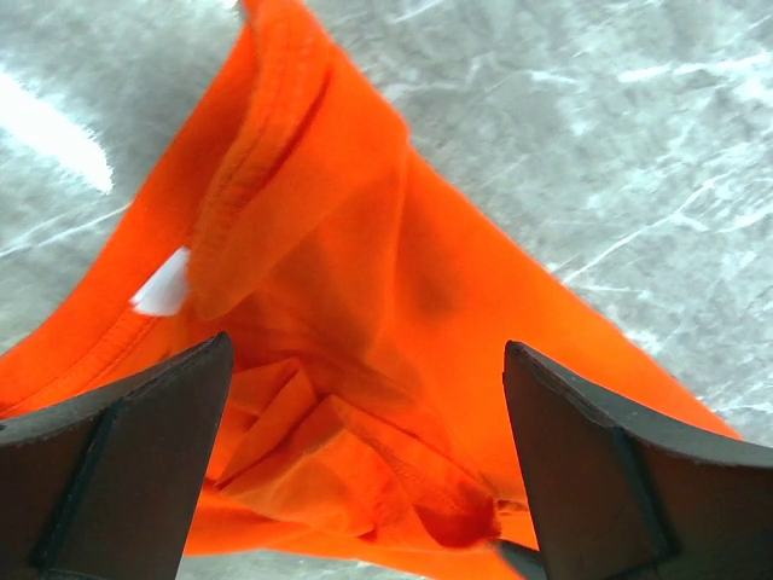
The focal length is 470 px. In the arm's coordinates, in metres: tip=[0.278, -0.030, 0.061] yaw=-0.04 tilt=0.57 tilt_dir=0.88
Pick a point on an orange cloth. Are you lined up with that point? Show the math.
Orange cloth: pixel (368, 296)
Going straight down, the gripper lands at: (340, 308)
Offset right in the picture: about 0.011 m
Offset up in the picture: about 0.004 m
Picture right, in the arm's axes = (cos(yaw), sin(yaw)) = (cos(-0.04), sin(-0.04)) = (0.999, -0.040)
Picture up, in the arm's axes = (-sin(yaw), cos(yaw)) = (0.040, 0.999)
Move = offset right * picture right + offset up * picture up = 0.011 * (0.999, -0.040) + 0.004 * (0.040, 0.999) = (0.011, 0.004) m
New position = tip + move = (0.278, -0.030) + (0.011, 0.004) = (0.289, -0.026) m
Length of the move = sqrt(0.011^2 + 0.004^2) = 0.012 m
Lined up (within 0.02 m)? 0.012 < 0.02, so yes
